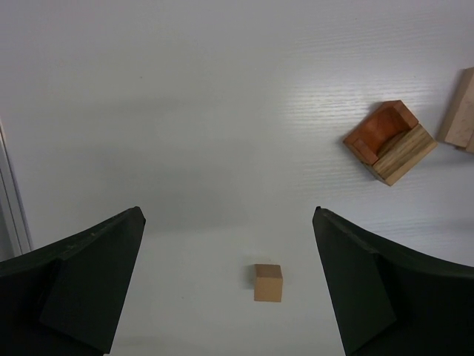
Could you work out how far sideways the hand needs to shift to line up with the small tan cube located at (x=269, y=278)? 3.8 centimetres to the right
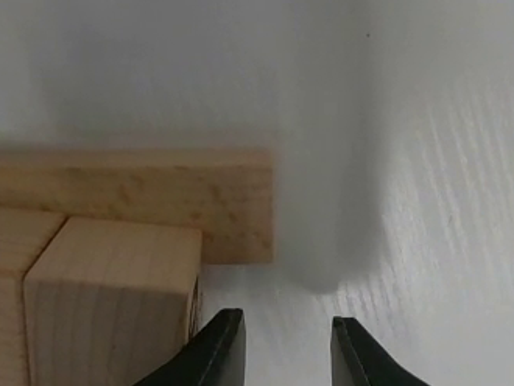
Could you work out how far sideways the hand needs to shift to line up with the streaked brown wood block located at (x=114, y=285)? 3.1 centimetres to the left
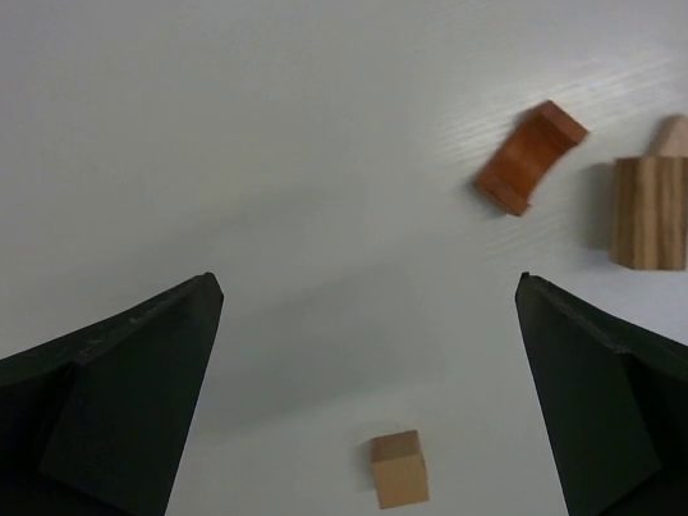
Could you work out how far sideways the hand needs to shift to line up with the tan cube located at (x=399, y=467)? 1.3 centimetres to the right
